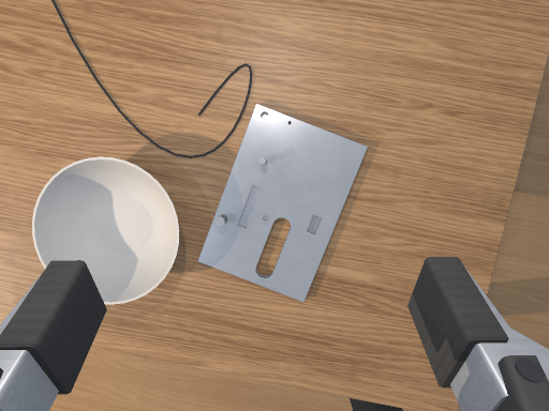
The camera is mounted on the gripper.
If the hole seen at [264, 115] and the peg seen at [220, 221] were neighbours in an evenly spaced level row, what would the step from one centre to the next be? 143 mm
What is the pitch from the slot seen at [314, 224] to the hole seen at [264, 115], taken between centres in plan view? 153 mm
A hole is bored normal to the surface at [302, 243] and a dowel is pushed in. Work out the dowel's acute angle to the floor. 90 degrees
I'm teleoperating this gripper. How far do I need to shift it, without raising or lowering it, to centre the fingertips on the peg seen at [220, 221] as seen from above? 81 mm
